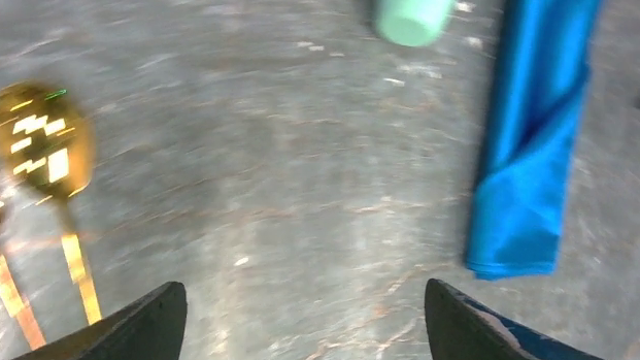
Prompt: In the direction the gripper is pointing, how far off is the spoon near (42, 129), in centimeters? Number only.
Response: 7.8

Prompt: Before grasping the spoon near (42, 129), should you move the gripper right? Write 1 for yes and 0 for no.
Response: 0

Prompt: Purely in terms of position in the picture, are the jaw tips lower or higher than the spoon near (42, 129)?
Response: lower

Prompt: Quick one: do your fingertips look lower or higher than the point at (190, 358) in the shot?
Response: higher

